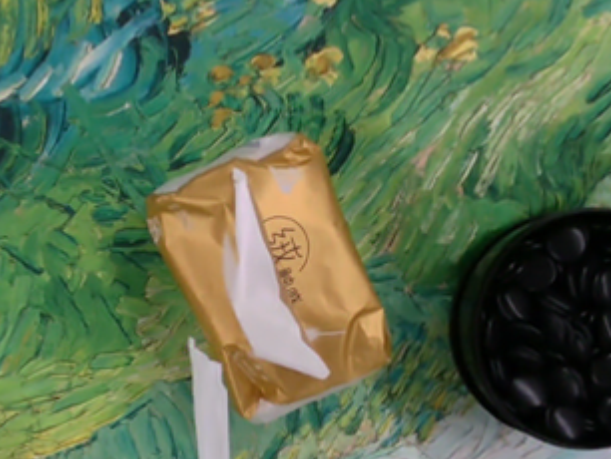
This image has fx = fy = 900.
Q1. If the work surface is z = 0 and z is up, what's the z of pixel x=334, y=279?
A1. About 54 mm

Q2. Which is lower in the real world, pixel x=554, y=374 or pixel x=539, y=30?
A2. Pixel x=539, y=30

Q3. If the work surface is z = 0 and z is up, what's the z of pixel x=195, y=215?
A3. About 53 mm

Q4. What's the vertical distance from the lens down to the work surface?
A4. About 511 mm

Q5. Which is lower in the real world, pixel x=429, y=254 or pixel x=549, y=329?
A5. Pixel x=429, y=254

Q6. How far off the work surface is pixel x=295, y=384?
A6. About 58 mm

